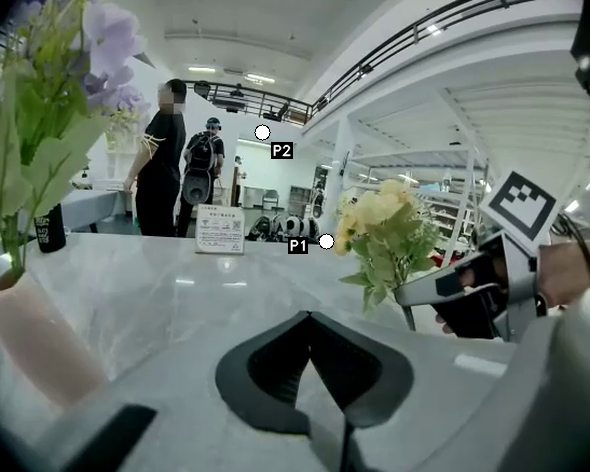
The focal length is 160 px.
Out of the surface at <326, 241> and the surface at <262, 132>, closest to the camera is the surface at <326, 241>.
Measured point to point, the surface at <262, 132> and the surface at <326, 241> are 12.6 feet apart.
